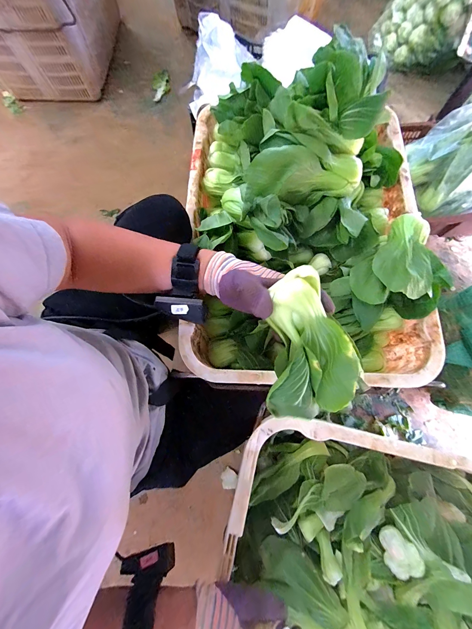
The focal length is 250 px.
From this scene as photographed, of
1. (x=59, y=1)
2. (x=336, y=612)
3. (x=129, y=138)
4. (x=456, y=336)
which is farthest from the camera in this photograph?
(x=129, y=138)

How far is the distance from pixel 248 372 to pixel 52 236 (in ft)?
1.09

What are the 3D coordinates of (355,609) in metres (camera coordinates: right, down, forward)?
(0.168, 0.413, 0.347)

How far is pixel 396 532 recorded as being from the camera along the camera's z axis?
15.62 inches

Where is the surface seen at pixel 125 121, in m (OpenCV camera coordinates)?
(-0.480, -0.840, 1.078)

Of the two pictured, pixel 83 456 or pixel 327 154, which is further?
pixel 327 154

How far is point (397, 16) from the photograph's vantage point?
1.00 m

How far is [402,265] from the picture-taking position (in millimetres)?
419

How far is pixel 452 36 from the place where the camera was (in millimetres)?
931

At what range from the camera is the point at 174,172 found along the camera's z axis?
1.03 meters

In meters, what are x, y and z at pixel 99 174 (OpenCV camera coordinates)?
(-0.567, -0.585, 1.033)

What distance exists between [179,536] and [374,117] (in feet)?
3.35

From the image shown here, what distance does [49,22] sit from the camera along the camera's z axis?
82.0cm

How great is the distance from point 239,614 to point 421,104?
1738 millimetres

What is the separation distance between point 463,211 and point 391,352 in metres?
0.46

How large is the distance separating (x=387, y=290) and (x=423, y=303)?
8.2 centimetres

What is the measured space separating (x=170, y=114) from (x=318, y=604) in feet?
5.05

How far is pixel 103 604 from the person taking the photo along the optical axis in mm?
325

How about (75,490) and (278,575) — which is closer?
(75,490)

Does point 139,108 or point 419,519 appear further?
point 139,108

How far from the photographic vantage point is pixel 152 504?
0.70 m

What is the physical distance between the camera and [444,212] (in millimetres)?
668

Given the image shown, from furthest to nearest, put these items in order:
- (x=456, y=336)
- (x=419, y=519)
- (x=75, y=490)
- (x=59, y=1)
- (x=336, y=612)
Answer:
(x=59, y=1) → (x=456, y=336) → (x=419, y=519) → (x=336, y=612) → (x=75, y=490)
